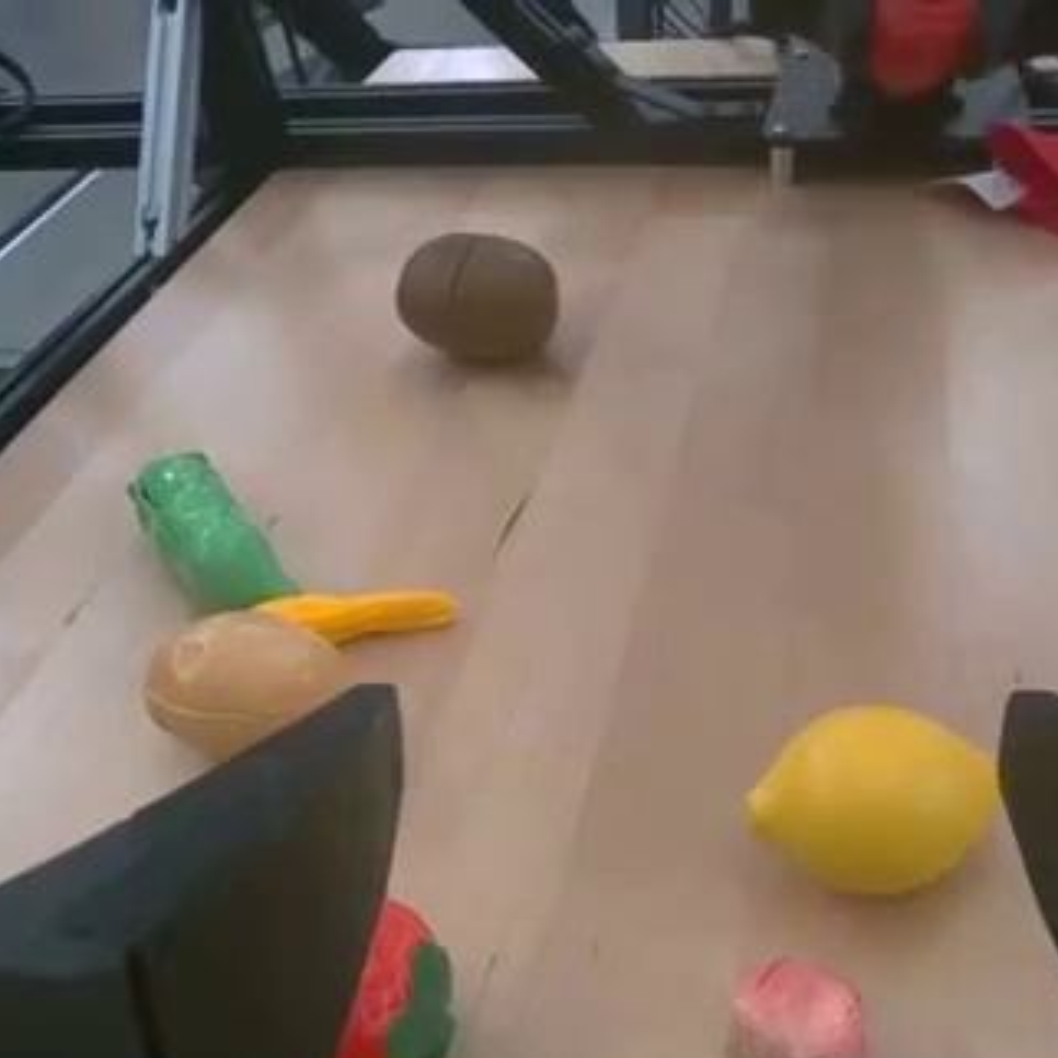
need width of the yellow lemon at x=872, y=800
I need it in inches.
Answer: 1.8
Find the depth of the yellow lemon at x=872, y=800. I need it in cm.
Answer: 23.7
